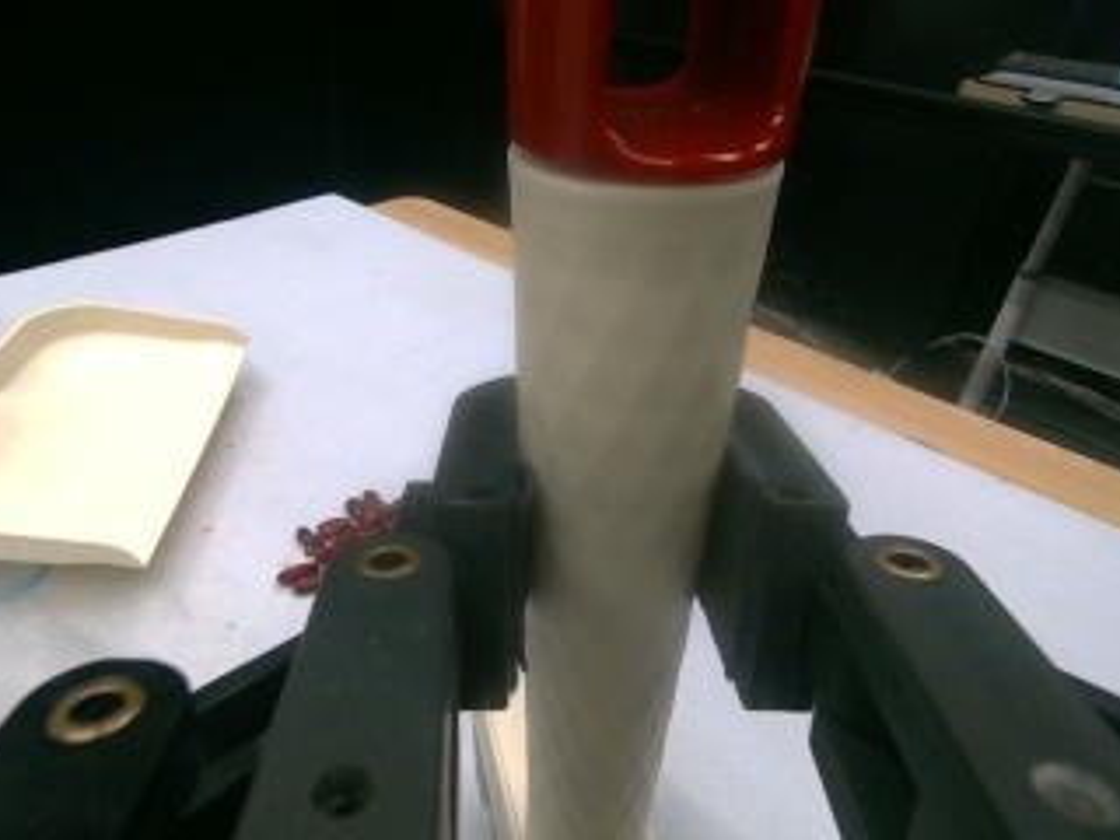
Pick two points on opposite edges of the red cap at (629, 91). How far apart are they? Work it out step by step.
Physical size ≈ 2.5 cm
Edges: (512, 91), (799, 91)
Apparent size = 799 − 512 = 287 px
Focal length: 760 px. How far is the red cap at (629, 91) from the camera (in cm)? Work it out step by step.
Distance from the camera = focal length × physical size / apparent size = 760 × 2.5 / 287 = 6.6 cm
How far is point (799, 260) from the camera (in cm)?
204.8
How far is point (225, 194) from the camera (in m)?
1.328
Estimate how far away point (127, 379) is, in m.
0.389
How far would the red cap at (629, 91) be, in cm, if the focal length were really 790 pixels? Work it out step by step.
Distance from the camera = focal length × physical size / apparent size = 790 × 2.5 / 287 = 6.9 cm
